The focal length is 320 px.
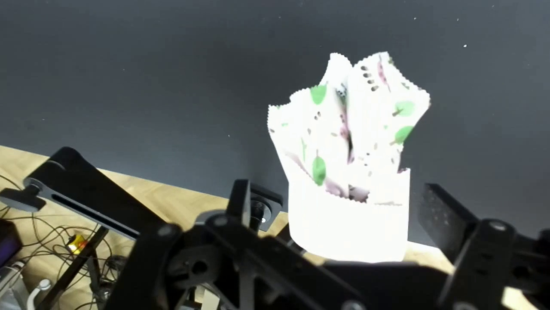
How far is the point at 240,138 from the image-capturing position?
477 mm

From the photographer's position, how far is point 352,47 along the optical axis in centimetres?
38.1

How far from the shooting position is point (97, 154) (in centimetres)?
52.8

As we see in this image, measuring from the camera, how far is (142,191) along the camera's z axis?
162.3cm

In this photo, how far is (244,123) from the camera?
46.1cm

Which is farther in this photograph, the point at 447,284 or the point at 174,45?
the point at 174,45

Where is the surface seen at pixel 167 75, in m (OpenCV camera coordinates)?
(-0.148, -0.111, 0.430)

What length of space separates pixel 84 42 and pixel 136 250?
0.423 m

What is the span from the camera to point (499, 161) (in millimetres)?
448

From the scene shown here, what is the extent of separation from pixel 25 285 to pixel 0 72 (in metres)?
2.525

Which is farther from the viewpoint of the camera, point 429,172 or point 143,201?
point 143,201

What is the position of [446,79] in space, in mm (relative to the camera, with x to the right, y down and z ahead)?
(210, -95, 390)

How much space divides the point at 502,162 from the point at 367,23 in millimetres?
283

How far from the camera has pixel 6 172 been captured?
1669mm

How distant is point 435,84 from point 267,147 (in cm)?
24.3

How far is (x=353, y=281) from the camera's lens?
0.088m

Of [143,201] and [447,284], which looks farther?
[143,201]

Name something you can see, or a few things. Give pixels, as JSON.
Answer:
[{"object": "cloth", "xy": [374, 172]}]
